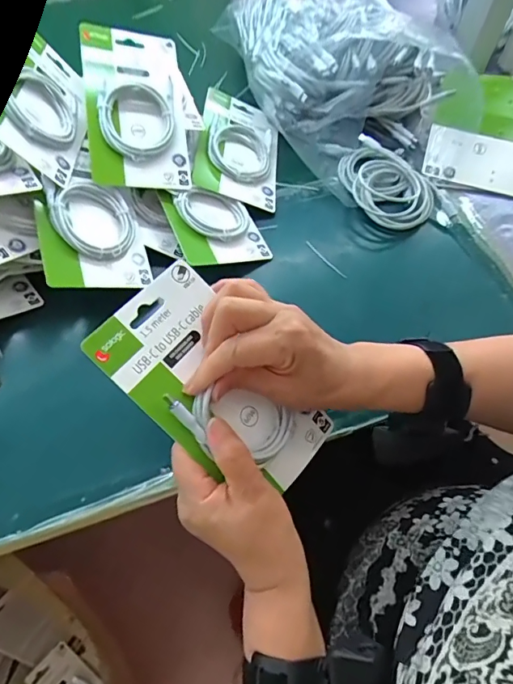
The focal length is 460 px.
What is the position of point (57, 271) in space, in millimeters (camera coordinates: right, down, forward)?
(-179, -64, 413)

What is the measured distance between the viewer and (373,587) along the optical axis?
1.282 ft

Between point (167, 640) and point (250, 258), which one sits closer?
point (250, 258)

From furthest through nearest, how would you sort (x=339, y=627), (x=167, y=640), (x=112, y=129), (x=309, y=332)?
(x=167, y=640) > (x=112, y=129) > (x=339, y=627) > (x=309, y=332)

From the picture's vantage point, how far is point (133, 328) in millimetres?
317

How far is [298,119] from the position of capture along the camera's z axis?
0.578 meters

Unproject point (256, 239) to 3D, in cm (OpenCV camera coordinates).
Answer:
(0.0, -11.4, 51.1)

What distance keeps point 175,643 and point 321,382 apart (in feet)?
2.956

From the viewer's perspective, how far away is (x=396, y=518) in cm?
43.9

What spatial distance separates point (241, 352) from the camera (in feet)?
0.967

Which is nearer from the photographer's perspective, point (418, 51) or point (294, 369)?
point (294, 369)

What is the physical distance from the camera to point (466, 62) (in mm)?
516

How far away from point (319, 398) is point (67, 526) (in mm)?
228

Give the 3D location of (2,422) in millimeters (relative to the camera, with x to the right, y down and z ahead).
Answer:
(-228, 72, 413)

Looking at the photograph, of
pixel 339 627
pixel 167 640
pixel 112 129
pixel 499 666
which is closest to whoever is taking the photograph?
pixel 499 666

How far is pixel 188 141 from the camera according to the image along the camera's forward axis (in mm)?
513

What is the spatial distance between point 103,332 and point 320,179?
1.194 ft

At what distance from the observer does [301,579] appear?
0.305 m

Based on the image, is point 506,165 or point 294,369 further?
point 506,165

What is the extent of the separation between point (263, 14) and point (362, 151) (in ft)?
0.792

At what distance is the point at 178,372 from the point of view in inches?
12.67

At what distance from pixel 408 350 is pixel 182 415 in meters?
0.176

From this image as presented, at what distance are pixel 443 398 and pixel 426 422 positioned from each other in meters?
0.025
